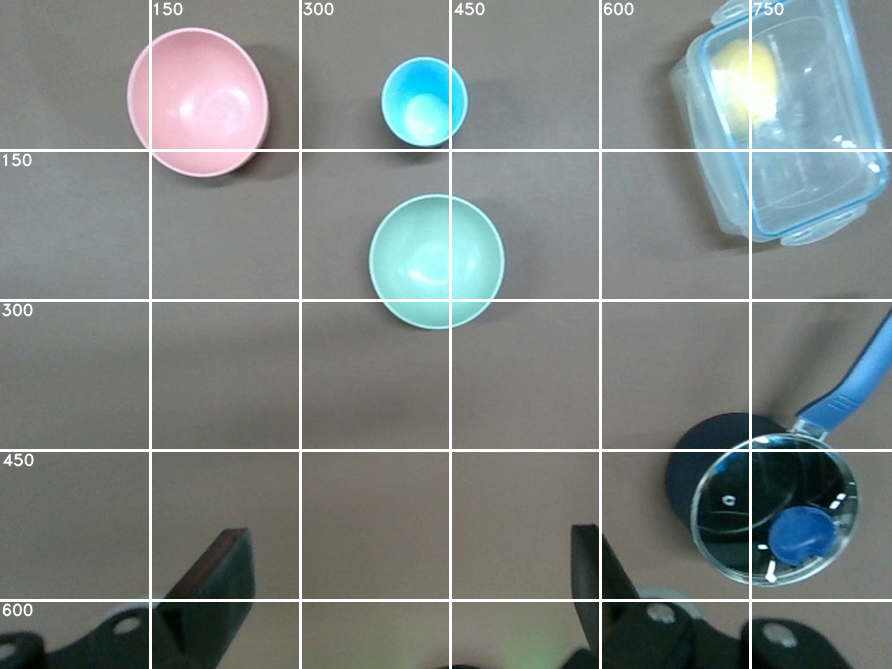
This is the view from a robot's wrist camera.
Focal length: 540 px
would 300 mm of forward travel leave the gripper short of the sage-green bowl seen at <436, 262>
yes
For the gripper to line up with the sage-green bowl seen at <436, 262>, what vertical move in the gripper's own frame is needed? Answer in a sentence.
The TCP, moving up or down in the tool frame to center on the sage-green bowl seen at <436, 262>, needs to go 90 mm up.
